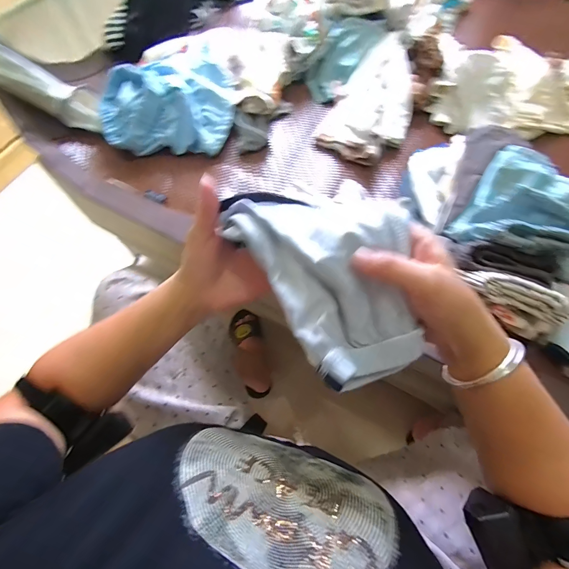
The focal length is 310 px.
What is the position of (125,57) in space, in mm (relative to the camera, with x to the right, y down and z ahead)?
(-349, -498, 688)

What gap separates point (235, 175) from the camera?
53.9 centimetres

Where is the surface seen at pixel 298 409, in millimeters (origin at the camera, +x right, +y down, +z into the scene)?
(69, 600, 1510)

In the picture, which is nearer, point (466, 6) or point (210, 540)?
point (210, 540)

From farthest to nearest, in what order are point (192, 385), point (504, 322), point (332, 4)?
point (332, 4), point (192, 385), point (504, 322)

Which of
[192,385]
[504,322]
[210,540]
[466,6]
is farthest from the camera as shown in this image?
[466,6]

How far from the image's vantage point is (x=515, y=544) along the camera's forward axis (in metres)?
0.247

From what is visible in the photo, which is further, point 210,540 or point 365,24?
point 365,24

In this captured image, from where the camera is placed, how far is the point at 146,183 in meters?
0.553

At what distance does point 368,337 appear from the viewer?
26.1cm

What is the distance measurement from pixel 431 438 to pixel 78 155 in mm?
753

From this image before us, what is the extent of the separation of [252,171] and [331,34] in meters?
0.361

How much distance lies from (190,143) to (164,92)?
89mm

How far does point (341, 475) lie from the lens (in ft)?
0.870

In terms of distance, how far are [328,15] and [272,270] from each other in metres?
0.659

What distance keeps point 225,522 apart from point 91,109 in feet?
2.216

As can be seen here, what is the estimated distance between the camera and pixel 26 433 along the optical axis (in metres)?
0.270

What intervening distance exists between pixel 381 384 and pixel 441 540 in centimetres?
117.6

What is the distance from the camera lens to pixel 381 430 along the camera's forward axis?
1.427 meters

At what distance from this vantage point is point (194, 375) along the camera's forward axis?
0.488m

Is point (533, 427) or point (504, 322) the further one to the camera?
point (504, 322)

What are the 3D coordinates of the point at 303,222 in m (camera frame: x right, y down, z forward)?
(0.017, -0.054, 0.276)

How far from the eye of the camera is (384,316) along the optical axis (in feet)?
0.835
